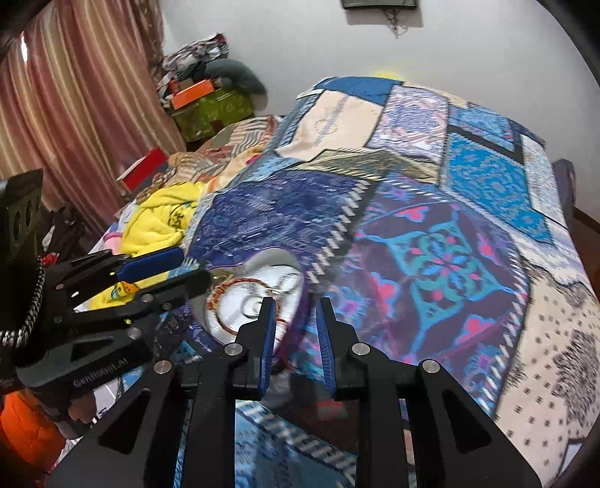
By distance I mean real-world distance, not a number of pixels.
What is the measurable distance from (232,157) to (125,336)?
0.916 m

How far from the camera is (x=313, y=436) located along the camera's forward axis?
12.8 cm

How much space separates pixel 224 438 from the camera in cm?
4.2

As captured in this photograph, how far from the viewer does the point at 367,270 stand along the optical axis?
7.87 inches

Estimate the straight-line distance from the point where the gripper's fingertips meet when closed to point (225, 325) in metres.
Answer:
0.073

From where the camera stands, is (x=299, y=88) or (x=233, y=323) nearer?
(x=233, y=323)

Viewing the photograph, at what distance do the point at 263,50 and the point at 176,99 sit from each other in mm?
669

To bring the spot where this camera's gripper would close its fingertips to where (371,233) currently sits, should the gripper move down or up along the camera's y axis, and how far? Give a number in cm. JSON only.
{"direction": "up", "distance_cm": 5.1}

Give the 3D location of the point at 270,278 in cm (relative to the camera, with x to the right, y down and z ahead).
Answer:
(-1.9, 2.6, 19.7)

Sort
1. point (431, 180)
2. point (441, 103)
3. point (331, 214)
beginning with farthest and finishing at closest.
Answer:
1. point (441, 103)
2. point (431, 180)
3. point (331, 214)

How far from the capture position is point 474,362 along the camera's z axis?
0.433 feet

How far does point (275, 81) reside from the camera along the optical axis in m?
1.314

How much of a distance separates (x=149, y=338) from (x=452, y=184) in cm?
41.1

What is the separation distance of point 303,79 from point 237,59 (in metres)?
0.560

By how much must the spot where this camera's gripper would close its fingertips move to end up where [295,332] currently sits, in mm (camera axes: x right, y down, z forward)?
(1, 28, 40)

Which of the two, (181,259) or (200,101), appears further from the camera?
(200,101)

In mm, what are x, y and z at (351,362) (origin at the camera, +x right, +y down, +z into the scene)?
(21, 40, 72)

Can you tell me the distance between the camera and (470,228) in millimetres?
194

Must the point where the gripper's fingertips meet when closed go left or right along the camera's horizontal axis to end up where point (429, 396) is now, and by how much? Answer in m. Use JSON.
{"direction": "right", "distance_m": 0.040}

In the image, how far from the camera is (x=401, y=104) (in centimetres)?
48.0

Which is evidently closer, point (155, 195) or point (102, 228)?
point (155, 195)

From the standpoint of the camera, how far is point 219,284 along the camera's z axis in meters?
0.198

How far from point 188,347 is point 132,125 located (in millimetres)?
1835

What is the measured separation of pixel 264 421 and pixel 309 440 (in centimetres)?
3.8

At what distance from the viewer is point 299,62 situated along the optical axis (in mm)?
1127

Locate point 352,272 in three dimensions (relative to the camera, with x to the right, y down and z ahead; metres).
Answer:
(0.054, 0.022, 0.205)

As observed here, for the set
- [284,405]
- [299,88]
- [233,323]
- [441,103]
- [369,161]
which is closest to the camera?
[284,405]
